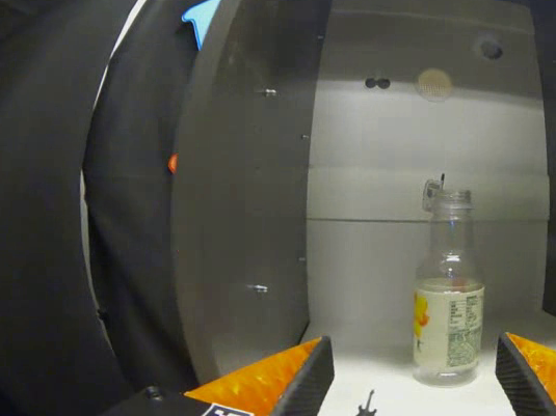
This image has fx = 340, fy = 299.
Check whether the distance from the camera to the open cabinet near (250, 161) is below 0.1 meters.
No
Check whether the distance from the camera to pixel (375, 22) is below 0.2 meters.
No
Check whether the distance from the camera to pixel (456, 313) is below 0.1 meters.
No
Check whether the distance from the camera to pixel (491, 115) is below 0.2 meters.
No
